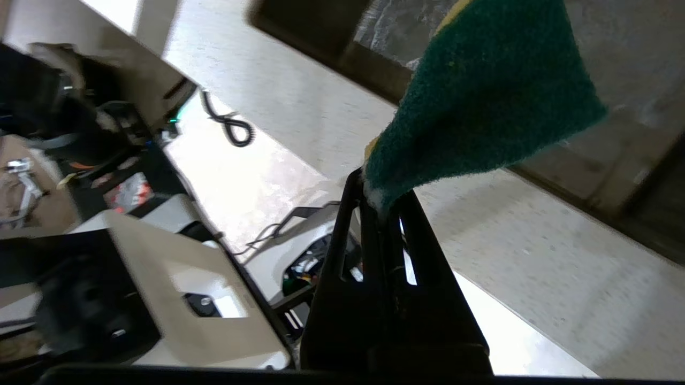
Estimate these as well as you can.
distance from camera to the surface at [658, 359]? 25.1 cm.
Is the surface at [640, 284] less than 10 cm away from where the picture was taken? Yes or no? No.
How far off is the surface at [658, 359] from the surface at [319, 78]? 37.9 cm.
